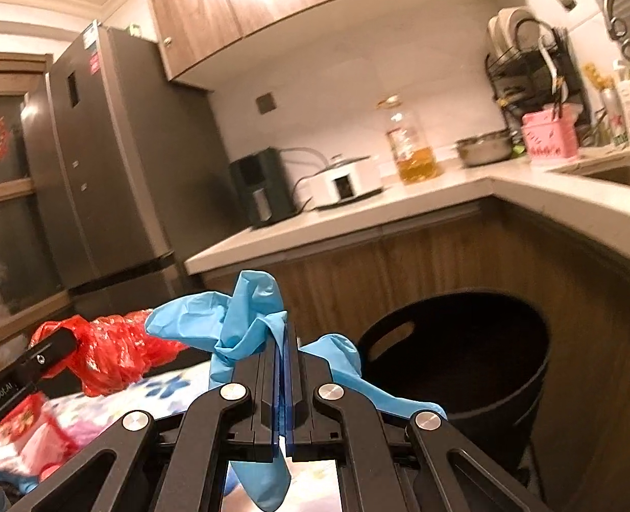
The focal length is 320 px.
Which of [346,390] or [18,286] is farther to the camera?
[18,286]

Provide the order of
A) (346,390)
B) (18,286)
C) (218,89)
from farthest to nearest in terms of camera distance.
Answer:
(218,89) > (18,286) > (346,390)

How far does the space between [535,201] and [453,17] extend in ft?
3.816

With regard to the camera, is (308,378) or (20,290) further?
(20,290)

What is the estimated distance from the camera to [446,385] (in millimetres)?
413

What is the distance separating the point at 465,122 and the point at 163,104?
126.9 centimetres

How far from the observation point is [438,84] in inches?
45.01

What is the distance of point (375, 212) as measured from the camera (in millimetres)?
823

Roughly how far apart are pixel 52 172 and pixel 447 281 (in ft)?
4.982

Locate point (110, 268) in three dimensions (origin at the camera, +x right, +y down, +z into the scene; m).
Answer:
(-0.737, 0.046, 0.952)

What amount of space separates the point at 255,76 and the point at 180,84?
0.365m

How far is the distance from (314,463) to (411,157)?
1039 millimetres

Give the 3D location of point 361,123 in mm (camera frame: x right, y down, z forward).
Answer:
(216, -578, 1274)

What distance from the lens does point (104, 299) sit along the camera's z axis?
3.335 ft

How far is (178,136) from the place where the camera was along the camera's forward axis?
109.4 cm

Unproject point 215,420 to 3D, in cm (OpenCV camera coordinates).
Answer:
(-2.4, 4.1, 6.6)

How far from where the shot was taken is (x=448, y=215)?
30.97 inches

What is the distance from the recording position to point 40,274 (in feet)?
3.495

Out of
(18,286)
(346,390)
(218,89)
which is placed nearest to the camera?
(346,390)

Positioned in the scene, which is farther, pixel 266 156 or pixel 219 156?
pixel 219 156

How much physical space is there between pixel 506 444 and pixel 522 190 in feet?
1.583

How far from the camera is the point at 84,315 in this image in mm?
1108

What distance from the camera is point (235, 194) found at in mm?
1430
